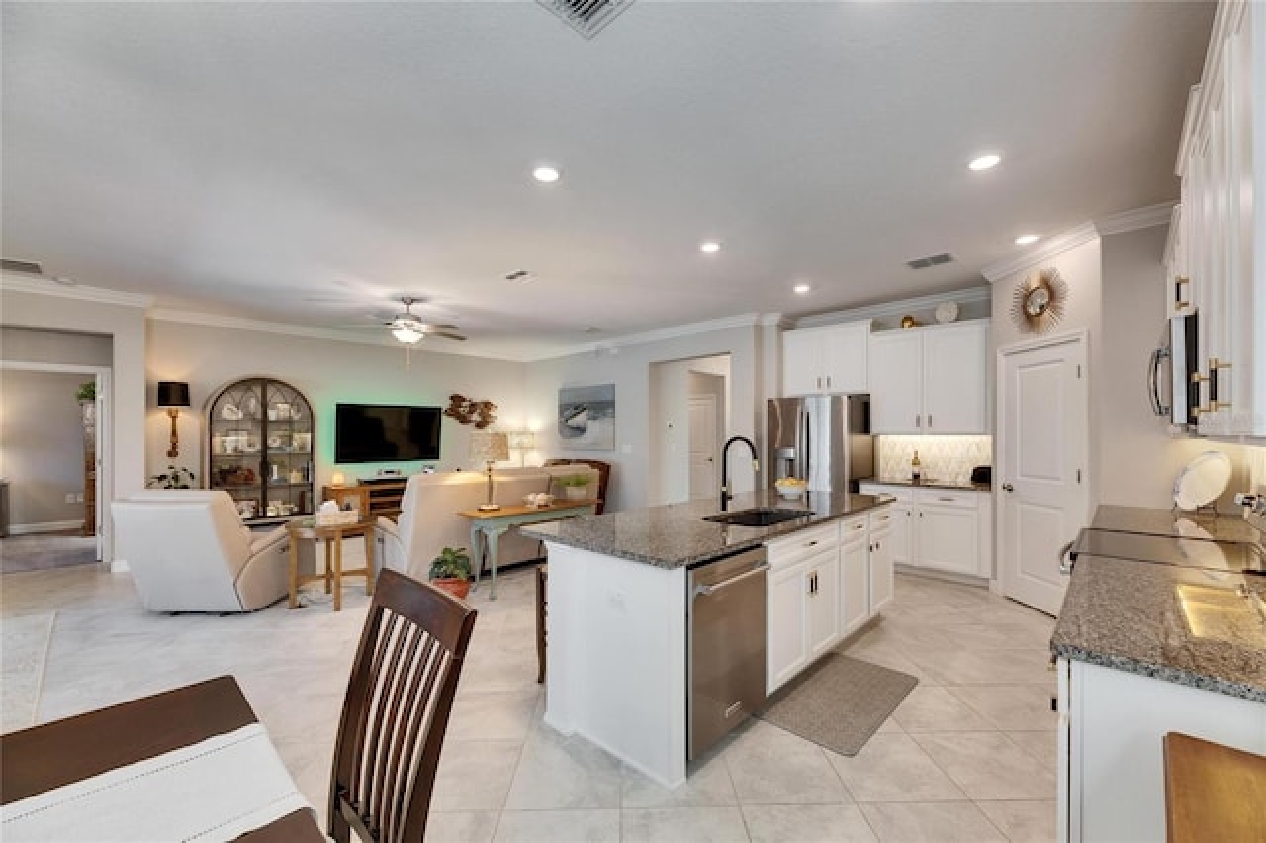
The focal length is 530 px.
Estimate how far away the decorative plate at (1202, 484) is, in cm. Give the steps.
Edges: (1226, 454), (1178, 509)
Actual span ≈ 36.4 cm
Span in pixels = √((1226 − 1178)² + (509 − 454)²) = 73 px
Distance from the camera = focal length × actual span / span in pixels = 530 × 36.4 / 73 = 264.3 cm
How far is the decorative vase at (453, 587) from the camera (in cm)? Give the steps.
Edges: (432, 584), (470, 590)
Actual span ≈ 28.8 cm
Span in pixels = √((470 − 432)² + (590 − 584)²) = 38 px
Distance from the camera = focal length × actual span / span in pixels = 530 × 28.8 / 38 = 401.7 cm
